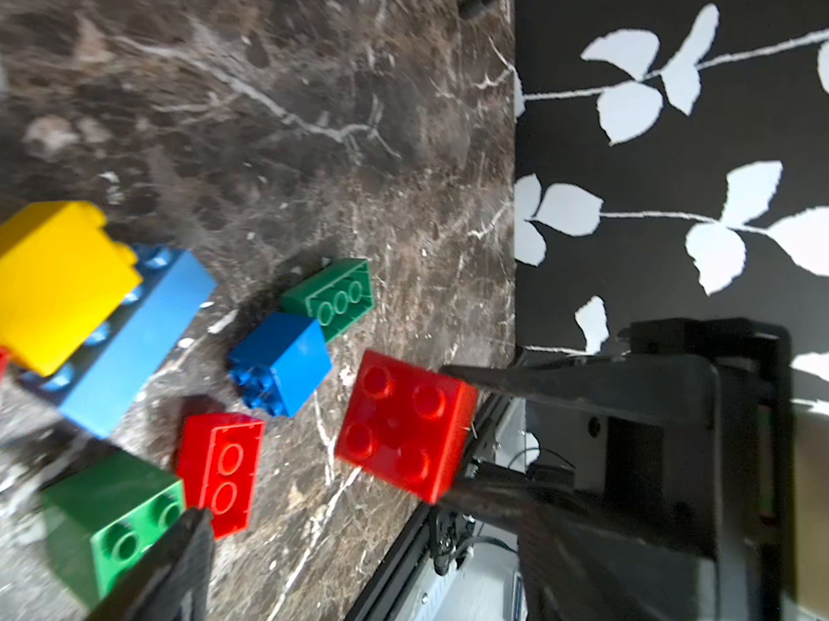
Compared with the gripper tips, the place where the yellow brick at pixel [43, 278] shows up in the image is higher.
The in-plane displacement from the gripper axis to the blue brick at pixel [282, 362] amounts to 1.5 inches to the left and 1.7 inches down.
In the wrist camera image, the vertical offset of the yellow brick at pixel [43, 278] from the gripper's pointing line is 1.2 inches up.
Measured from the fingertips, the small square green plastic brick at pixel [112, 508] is 4.0 inches away.
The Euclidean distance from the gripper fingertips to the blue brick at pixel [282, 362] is 4.8 inches.
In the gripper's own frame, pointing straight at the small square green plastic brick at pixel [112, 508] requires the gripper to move down.
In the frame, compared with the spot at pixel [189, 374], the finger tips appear lower.
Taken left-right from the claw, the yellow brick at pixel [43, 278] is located 3.6 inches to the left.
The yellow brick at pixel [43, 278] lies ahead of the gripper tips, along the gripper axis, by 2.0 inches.
